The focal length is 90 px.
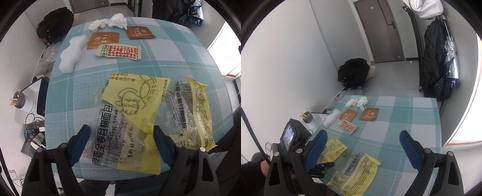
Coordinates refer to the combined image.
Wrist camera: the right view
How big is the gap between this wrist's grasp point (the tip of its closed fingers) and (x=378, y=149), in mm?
132

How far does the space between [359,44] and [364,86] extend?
1196mm

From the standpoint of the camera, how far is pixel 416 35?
0.581 metres

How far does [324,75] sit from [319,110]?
1.518 ft

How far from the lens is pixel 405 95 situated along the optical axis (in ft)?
3.301

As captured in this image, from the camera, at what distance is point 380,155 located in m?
0.208

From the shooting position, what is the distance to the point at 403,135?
3.78 inches

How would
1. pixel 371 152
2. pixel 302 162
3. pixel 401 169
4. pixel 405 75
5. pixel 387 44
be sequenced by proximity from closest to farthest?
pixel 302 162, pixel 401 169, pixel 371 152, pixel 405 75, pixel 387 44

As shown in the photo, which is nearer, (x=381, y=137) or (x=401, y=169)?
(x=401, y=169)

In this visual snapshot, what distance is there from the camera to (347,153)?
240 millimetres

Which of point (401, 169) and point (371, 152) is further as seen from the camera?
point (371, 152)

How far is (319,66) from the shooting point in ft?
3.375

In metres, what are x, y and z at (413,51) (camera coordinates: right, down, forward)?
(1.221, -1.315, 1.785)

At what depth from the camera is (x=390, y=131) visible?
255 millimetres

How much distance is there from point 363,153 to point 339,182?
0.105 m

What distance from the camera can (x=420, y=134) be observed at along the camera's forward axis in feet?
0.687

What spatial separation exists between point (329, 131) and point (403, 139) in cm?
30.1

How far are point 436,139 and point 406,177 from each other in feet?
0.405

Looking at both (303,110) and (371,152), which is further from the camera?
(303,110)

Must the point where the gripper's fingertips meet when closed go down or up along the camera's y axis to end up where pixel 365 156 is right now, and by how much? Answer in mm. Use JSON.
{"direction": "down", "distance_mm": 94}

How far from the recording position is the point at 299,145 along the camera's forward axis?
0.136 meters

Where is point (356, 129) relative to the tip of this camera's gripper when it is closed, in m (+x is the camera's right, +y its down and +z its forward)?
(-0.025, 0.046, 0.172)

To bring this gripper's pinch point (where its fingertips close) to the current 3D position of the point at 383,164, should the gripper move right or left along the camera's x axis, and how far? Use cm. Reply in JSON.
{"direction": "right", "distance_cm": 4.7}

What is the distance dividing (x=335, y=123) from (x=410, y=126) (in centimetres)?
27.5

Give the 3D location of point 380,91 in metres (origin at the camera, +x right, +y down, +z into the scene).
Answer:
(0.222, -0.187, 1.239)

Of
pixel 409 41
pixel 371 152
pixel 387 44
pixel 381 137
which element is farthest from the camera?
pixel 387 44

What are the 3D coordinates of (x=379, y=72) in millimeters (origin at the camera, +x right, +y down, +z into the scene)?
(312, -648, 1785)
